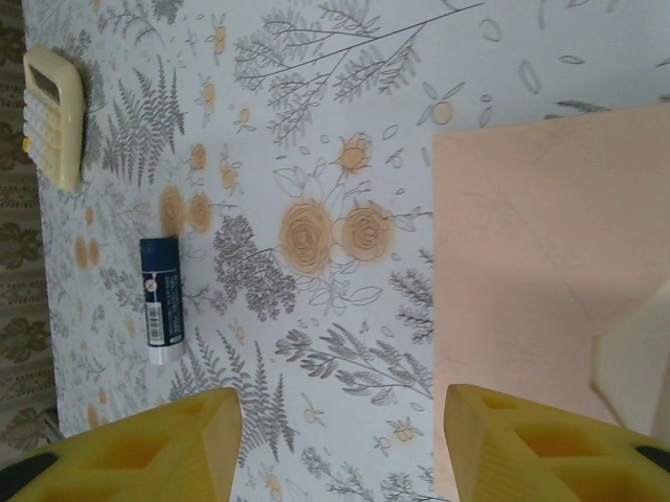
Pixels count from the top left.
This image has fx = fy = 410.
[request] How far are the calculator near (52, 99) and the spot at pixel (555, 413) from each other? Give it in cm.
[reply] Approximately 51.2 cm.
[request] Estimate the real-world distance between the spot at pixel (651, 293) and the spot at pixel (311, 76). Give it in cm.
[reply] They're about 17.6 cm apart.
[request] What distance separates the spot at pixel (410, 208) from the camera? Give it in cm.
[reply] About 18.2 cm.
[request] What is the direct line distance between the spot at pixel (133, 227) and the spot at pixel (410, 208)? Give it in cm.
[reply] About 28.3 cm apart.
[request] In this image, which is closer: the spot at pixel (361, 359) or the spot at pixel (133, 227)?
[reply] The spot at pixel (361, 359) is closer to the camera.
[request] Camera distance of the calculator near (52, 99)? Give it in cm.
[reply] Depth: 41.6 cm.
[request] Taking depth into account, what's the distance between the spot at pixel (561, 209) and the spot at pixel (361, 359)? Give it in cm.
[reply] I'd say 11.7 cm.
